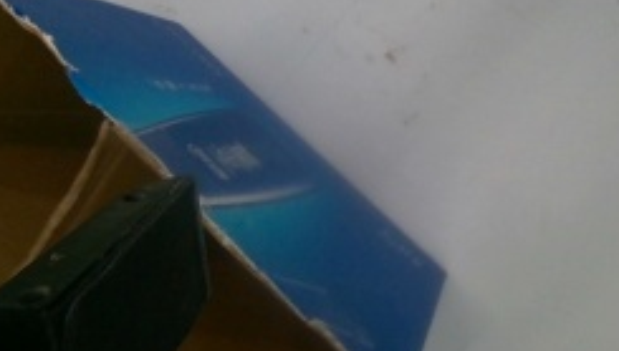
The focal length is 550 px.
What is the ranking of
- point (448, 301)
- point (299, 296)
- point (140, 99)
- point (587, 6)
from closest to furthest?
1. point (299, 296)
2. point (140, 99)
3. point (587, 6)
4. point (448, 301)

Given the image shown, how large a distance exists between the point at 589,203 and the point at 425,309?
5.00 inches

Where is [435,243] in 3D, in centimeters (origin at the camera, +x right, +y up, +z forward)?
(8.2, -4.4, 34.9)

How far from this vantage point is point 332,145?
36.2cm

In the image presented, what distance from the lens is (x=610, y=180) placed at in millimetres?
308

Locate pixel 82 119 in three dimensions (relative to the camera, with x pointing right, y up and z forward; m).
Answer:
(-0.145, 0.037, 0.382)

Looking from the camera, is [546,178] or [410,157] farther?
[410,157]

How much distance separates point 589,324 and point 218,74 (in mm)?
281

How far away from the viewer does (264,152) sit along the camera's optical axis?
0.991 feet

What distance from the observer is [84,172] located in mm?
354

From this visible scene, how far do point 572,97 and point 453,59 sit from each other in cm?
7.5

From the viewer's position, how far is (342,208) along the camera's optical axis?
0.314 m

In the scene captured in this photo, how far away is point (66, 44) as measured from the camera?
242 millimetres

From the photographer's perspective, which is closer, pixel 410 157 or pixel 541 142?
pixel 541 142

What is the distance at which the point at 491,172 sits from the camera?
33.1cm

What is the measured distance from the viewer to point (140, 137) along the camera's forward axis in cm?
22.4

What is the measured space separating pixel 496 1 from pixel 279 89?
0.150 m

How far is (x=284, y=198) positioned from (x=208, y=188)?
5.1cm

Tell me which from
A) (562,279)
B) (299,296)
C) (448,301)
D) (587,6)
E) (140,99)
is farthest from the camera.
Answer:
(448,301)

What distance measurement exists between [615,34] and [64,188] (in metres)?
0.330

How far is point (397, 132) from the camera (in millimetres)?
347

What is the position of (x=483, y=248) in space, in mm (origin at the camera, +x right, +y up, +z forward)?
(111, -47, 339)

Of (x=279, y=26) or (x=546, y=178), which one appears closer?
(x=546, y=178)
